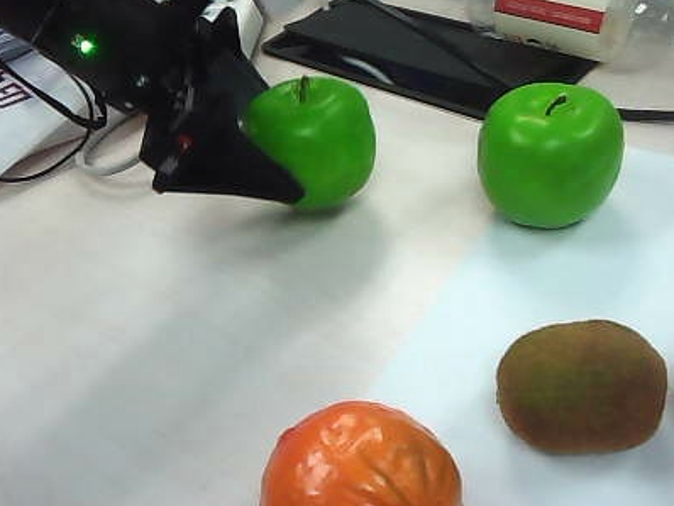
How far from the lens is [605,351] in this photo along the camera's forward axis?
31.5cm

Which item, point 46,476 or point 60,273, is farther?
point 60,273

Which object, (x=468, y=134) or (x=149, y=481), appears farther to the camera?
(x=468, y=134)

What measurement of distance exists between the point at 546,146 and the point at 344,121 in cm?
11.4

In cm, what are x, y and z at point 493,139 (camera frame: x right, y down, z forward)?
(8.6, -6.2, 42.4)

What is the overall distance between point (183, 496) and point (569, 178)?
0.253 m

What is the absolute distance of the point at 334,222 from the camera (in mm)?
486

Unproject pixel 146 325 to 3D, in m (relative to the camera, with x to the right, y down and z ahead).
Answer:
(-0.110, 0.042, 0.446)

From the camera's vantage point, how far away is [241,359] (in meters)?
0.414

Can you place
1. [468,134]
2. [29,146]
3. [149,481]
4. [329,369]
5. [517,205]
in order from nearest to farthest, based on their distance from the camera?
1. [149,481]
2. [329,369]
3. [517,205]
4. [468,134]
5. [29,146]

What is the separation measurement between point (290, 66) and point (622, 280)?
0.348m

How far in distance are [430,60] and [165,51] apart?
0.247 metres

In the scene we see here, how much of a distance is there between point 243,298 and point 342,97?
0.130 metres

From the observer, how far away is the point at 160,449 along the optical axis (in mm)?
379

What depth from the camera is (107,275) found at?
48.6cm

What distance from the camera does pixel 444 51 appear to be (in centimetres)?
59.5

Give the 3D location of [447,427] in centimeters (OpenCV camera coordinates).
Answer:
(5.2, 8.2, 36.0)

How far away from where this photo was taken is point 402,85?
58.9 cm

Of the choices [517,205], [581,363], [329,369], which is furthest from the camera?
[517,205]

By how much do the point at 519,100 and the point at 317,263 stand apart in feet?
0.486

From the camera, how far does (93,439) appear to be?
391 millimetres

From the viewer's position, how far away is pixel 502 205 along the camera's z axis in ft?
1.447

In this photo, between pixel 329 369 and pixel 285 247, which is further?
pixel 285 247
